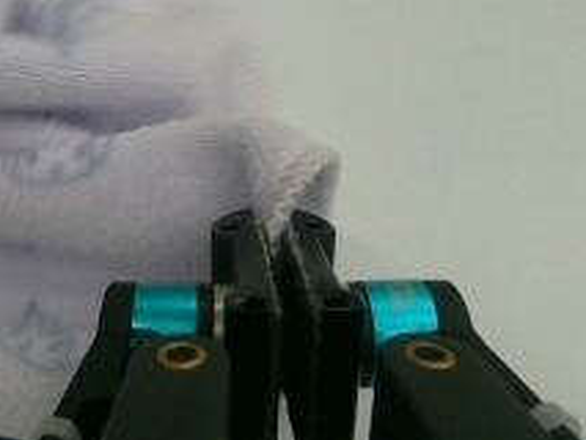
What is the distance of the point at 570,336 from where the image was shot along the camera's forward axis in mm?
142

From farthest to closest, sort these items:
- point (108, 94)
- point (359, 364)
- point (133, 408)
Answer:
1. point (108, 94)
2. point (359, 364)
3. point (133, 408)

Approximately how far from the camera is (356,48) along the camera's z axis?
18.6 cm

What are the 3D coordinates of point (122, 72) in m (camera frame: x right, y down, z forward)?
(-0.046, -0.040, 0.159)

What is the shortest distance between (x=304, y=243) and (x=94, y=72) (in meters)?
0.092

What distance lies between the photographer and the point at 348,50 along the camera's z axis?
18.4 cm

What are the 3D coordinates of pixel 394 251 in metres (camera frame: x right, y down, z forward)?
(0.023, 0.008, 0.147)

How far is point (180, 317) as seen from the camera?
3.24 inches

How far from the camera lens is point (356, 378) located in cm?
8.0

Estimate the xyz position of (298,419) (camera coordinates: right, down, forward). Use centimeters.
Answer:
(0.1, 2.8, 8.4)

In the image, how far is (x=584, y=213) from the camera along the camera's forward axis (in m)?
0.164

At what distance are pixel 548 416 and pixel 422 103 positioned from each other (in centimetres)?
12.0

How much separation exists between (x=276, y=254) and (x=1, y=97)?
0.088m

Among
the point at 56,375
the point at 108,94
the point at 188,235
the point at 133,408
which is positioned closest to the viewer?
the point at 133,408

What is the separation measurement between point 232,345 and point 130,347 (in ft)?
0.046

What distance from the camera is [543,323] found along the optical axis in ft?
0.470

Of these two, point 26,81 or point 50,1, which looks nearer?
point 26,81

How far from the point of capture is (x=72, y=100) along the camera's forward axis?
0.504ft

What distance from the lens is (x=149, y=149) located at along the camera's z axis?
13.7 centimetres

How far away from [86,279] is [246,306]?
5.8cm

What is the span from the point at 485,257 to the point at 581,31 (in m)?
0.100

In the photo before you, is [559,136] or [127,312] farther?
[559,136]

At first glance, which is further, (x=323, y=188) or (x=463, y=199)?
(x=463, y=199)
